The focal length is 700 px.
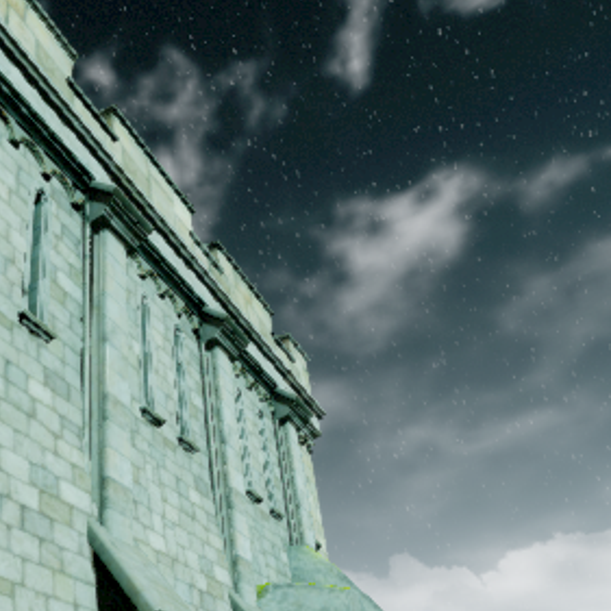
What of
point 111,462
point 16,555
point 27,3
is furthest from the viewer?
point 27,3

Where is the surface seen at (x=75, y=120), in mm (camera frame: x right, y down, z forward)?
(-3181, -2465, 9731)

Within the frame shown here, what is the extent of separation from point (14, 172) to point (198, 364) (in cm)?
448

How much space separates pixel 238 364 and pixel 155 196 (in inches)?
135

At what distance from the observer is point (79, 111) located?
1030 cm

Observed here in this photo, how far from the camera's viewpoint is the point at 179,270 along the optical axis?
11546 millimetres

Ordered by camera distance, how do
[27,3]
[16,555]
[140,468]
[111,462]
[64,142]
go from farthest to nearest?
[27,3], [64,142], [140,468], [111,462], [16,555]

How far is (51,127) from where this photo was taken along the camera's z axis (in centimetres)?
910

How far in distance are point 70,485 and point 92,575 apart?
0.95m

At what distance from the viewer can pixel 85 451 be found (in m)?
7.20

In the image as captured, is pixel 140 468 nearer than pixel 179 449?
Yes

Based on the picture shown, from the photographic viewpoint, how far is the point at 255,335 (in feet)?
46.1

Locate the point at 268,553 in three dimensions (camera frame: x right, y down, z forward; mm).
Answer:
(-595, 4129, 11165)

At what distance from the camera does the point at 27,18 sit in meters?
9.83

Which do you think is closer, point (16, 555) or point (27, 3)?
point (16, 555)

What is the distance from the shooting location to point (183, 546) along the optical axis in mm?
8372

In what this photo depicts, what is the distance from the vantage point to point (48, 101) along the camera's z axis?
367 inches

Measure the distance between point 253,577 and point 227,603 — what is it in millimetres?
980

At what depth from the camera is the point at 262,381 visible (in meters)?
14.2

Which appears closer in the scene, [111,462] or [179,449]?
[111,462]

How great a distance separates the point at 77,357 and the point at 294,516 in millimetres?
6474

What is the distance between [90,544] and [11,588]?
132 cm

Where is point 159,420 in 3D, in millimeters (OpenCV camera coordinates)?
(-1976, 1560, 9168)
